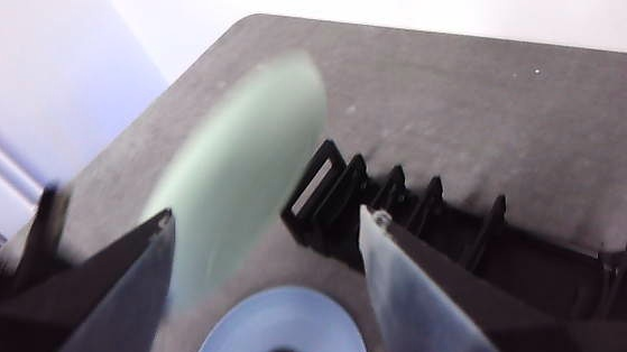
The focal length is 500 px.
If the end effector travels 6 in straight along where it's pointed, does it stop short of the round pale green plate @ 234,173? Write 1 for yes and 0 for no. 1
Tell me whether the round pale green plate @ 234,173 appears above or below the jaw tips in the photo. The round pale green plate @ 234,173 appears above the jaw tips in the photo.
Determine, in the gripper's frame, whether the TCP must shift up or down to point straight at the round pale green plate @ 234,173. Go down.
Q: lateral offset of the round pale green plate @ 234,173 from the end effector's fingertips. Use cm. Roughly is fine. 3 cm left or so.
